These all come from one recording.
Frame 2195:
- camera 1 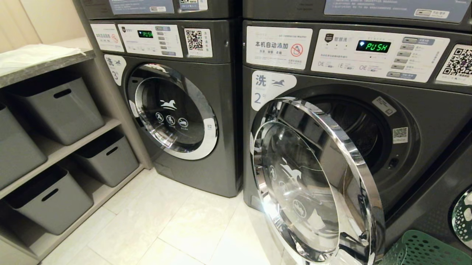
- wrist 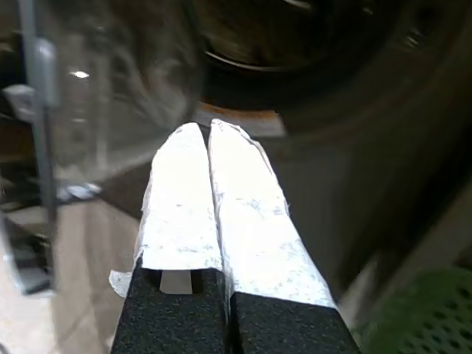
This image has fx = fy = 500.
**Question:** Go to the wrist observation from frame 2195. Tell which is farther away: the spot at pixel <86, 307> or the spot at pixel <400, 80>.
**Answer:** The spot at pixel <86, 307>

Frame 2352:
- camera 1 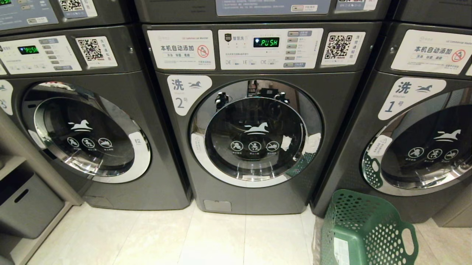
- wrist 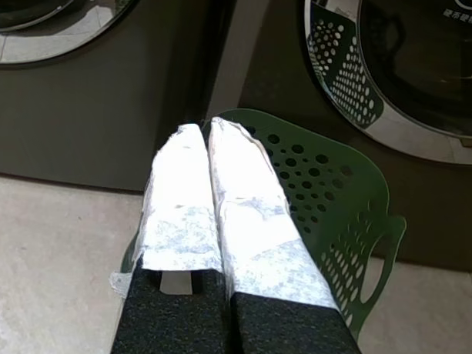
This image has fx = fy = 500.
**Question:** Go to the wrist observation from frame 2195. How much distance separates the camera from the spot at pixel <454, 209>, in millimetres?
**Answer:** 666 mm

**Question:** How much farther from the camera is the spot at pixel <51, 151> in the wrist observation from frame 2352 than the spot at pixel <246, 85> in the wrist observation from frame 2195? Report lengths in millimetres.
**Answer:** 207 mm

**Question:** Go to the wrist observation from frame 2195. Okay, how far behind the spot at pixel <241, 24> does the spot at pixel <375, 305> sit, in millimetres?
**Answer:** 249 mm

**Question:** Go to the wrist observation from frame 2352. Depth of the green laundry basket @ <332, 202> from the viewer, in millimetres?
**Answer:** 807 mm

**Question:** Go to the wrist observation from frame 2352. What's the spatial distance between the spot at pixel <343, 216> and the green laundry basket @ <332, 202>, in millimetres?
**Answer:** 26 mm

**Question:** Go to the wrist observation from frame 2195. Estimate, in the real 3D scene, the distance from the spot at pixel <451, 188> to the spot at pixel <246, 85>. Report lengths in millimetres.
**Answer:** 284 mm

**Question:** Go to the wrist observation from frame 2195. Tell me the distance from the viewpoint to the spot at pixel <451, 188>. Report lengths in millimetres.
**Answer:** 665 mm

